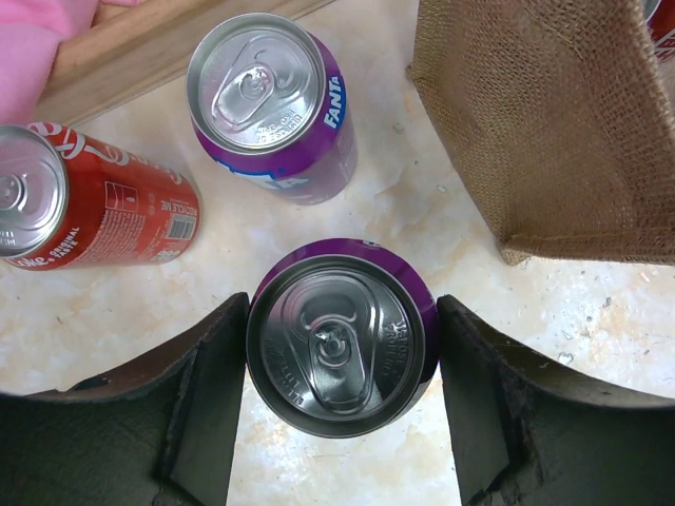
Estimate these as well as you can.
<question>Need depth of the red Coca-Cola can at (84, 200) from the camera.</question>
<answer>16.6 centimeters</answer>
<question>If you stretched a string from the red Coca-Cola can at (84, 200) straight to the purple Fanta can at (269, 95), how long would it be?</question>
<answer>8.7 centimeters</answer>
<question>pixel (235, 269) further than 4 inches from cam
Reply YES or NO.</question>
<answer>YES</answer>
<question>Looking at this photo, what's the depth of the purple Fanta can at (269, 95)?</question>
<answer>15.3 centimeters</answer>
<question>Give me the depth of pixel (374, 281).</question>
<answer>11.9 centimeters</answer>
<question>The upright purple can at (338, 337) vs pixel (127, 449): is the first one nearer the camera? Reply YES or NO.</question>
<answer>NO</answer>
